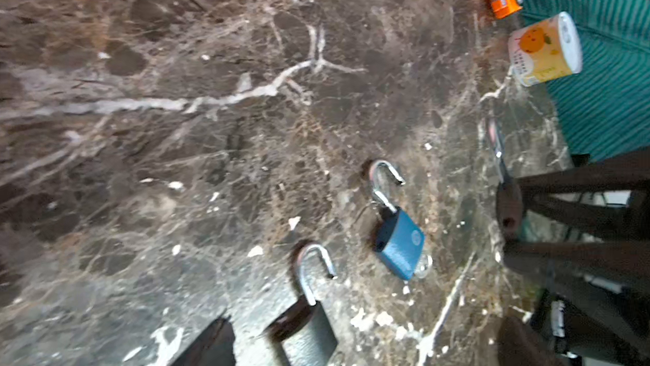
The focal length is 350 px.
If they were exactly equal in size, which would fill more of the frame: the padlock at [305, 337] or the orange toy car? The padlock
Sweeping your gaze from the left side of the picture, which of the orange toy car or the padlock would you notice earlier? The padlock
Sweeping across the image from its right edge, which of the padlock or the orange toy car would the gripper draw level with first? The orange toy car
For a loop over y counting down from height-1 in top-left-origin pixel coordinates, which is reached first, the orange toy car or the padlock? The padlock
